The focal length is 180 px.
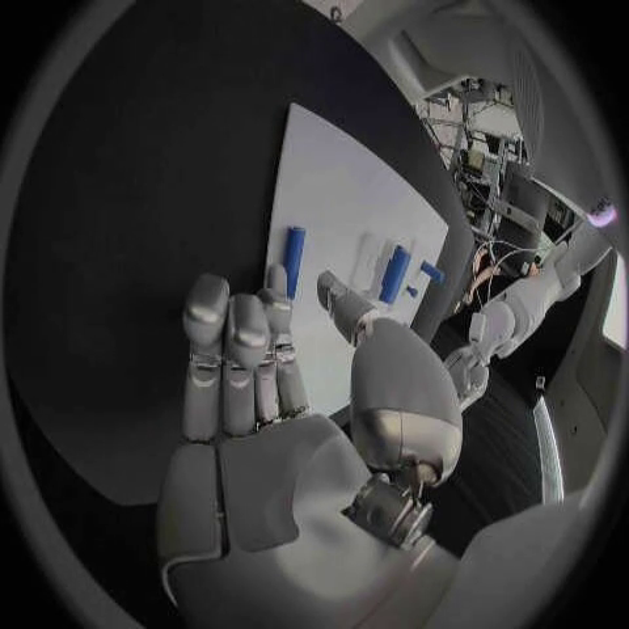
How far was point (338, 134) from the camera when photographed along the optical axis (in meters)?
0.117

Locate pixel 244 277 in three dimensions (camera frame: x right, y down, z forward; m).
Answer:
(-0.055, -0.024, 0.141)

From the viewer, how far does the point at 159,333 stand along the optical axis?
119 mm

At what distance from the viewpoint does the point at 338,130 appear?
4.55 inches

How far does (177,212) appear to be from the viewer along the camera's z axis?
0.093 metres

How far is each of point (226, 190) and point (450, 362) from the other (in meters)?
0.470

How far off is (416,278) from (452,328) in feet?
9.355

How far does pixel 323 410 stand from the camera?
1.102 feet

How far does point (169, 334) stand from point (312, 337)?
153 mm

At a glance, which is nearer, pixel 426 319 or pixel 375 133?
pixel 375 133

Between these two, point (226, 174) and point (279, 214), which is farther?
point (279, 214)

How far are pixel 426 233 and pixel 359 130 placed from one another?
0.655 feet

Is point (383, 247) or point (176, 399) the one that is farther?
point (383, 247)

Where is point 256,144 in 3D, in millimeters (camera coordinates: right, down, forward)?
(-37, -94, 99)

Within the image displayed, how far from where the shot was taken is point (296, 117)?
97 mm

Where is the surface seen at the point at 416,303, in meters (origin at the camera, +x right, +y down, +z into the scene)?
(0.236, -0.017, 0.349)

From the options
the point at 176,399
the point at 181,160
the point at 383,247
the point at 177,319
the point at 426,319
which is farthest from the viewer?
the point at 426,319

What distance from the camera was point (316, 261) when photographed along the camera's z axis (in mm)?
167

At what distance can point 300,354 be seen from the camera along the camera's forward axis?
0.706 ft

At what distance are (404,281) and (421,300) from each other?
15.0 centimetres

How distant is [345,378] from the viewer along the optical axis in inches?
12.54

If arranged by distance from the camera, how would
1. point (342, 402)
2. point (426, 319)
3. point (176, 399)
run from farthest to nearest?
1. point (426, 319)
2. point (342, 402)
3. point (176, 399)

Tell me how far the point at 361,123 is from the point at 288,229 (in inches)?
4.31
